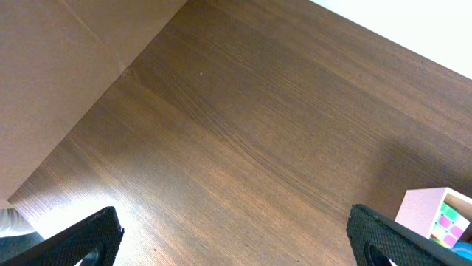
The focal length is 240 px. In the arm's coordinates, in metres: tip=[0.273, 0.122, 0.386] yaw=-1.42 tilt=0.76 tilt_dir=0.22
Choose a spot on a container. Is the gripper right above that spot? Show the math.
Container: at (422, 210)
Going straight down, the gripper lands at: (251, 210)
Gap right in the picture ≈ 0.282 m
Gap up in the picture ≈ 0.000 m
Picture right, in the arm's axes = (cos(yaw), sin(yaw)) = (cos(-1.42), sin(-1.42)) = (0.150, -0.989)
Picture up, in the arm's axes = (-sin(yaw), cos(yaw)) = (0.989, 0.150)
Move = gap right × picture right + gap up × picture up = 0.282 × (0.150, -0.989) + 0.000 × (0.989, 0.150) = (0.042, -0.279) m
Target = tip + move = (0.273, 0.122) + (0.042, -0.279) = (0.315, -0.157) m
Distance to move = √(0.042² + (-0.279)²) = 0.282 m
Lined up (within 0.02 m)? 0.282 ≥ 0.02, so no
